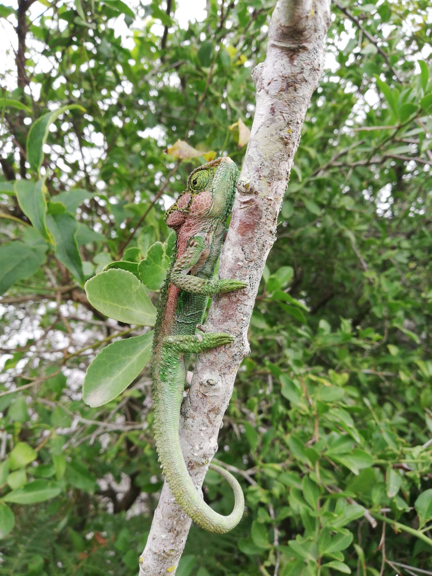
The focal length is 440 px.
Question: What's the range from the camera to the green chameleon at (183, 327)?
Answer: 171 mm

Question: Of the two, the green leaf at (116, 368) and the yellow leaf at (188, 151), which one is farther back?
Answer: The yellow leaf

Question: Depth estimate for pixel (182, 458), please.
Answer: 138 mm

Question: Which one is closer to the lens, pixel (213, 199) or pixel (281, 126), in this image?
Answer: Pixel (281, 126)

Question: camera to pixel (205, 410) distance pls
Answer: 130 mm

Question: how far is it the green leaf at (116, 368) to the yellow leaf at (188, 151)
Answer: 88 mm

